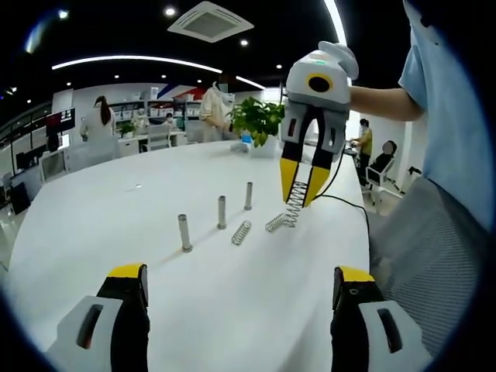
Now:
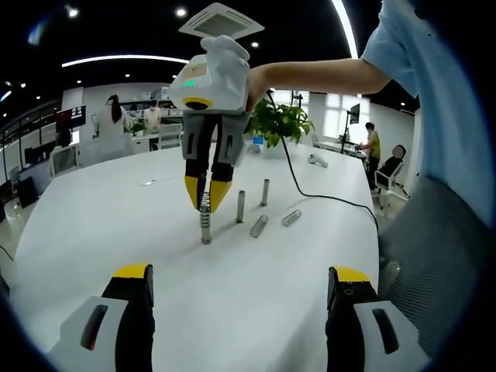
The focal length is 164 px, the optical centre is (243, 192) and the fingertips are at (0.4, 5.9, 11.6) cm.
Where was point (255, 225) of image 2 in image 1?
[237, 232]
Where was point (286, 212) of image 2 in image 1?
[271, 216]
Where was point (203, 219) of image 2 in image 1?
[182, 227]
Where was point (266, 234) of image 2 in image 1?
[249, 240]
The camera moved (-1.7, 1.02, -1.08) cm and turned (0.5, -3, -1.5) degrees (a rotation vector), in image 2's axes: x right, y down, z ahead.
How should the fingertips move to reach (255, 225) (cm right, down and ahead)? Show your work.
In image 1: (237, 232)
Lens distortion: small
Without the rotation = (237, 232) rotated by (-0.5, 3, 1.5) degrees = (245, 233)
Disparity in x = 245 - 255 = -10 px
Pixels from centre = 245 - 243 = 2 px
Depth = (focal length * move right - pixels from centre * move ahead) / disparity = (164 * (-1.7) - 2 * (-1.08)) / (-10) = (-278.8 - (-2.16)) / (-10) = -276.64 / (-10) = 27.7 cm
Right of the camera = (x - centre x) * depth / focal length = (255 - 243) * 27.7 / 164 = 2.0 cm
Down from the camera = (y - centre y) * depth / focal length = (225 - 192) * 27.7 / 164 = 5.6 cm
Offset = (right, down, depth) - fingertips = (2.0, 5.6, 27.7) - (0.4, 5.9, 11.6) = (1.6, -0.3, 16.1) cm
Would closing now pinch that exact spot? no
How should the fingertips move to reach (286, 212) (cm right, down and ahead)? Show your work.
In image 1: (271, 216)
Lens distortion: small
Without the rotation = (271, 216) rotated by (-0.5, 3, 1.5) degrees = (279, 219)
Disparity in x = 279 - 286 = -7 px, too small to triangulate
Depth by eye ~ 33.4 cm
Right of the camera ~ 8.9 cm
Down from the camera ~ 4.2 cm
Offset = (right, down, depth) - fingertips = (8.9, 4.2, 33.4) - (0.4, 5.9, 11.6) = (8.5, -1.7, 21.8) cm
Would closing now pinch that exact spot? no
